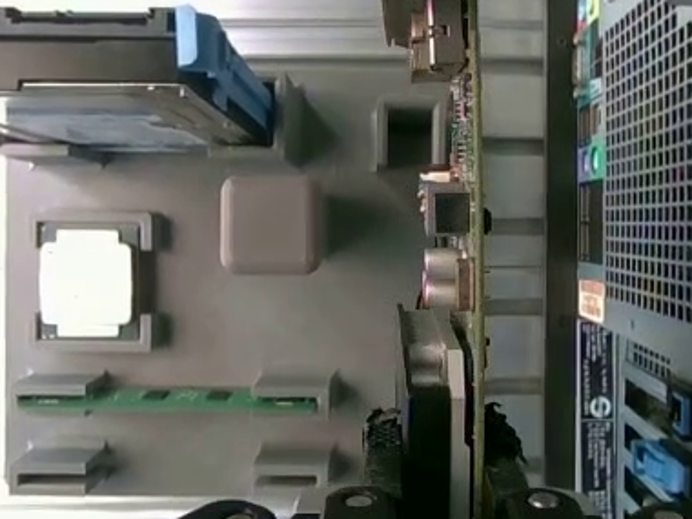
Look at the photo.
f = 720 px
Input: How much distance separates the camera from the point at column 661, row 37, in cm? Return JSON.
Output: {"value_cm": 23.0}
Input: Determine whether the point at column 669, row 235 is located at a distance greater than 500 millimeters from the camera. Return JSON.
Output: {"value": false}
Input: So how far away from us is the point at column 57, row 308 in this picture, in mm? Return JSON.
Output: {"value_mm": 344}
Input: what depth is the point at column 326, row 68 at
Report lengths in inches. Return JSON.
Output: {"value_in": 13.9}
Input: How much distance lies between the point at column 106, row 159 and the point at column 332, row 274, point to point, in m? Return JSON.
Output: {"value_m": 0.122}
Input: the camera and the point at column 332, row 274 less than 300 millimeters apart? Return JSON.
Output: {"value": false}
